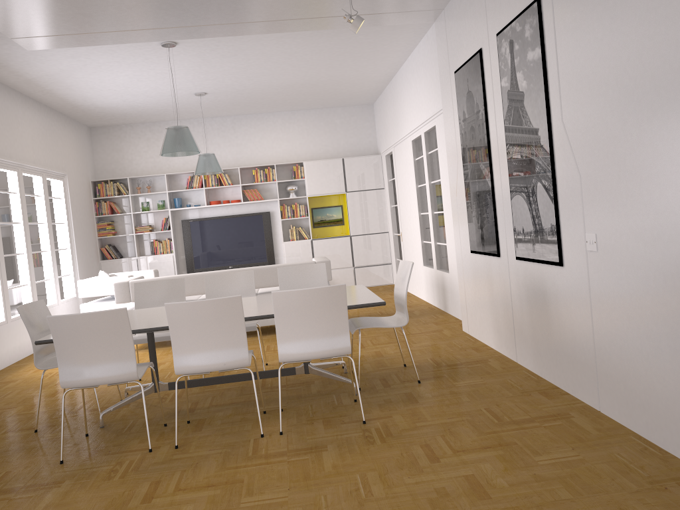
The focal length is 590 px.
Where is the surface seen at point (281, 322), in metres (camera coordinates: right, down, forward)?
(-0.38, 0.51, 3.76)

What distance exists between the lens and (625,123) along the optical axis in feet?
10.0

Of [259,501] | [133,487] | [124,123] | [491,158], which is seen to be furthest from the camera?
[124,123]

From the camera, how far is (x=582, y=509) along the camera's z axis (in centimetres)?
251

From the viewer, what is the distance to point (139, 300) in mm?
5562

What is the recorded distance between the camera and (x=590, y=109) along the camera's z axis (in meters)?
3.38

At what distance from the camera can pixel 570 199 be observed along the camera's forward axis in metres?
3.72

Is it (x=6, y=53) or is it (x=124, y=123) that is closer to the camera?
(x=6, y=53)

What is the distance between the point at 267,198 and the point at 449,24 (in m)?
6.15

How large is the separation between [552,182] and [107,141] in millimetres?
9282

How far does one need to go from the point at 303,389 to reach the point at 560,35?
3168 millimetres

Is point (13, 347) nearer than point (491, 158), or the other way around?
point (491, 158)

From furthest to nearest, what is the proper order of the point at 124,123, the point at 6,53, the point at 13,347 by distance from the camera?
the point at 124,123, the point at 13,347, the point at 6,53

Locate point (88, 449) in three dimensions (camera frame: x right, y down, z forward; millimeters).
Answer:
(-1642, 1354, 3846)

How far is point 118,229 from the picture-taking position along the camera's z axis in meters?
11.0

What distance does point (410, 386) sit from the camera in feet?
14.9

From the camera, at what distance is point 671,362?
2.88 m

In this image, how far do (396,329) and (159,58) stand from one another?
4.34 metres

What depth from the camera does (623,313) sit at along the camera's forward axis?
3258 mm

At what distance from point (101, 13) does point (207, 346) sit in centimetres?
325

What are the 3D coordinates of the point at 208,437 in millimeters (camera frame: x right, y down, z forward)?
(-864, 1276, 3860)

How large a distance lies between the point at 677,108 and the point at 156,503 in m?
3.13

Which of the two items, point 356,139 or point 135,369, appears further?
point 356,139
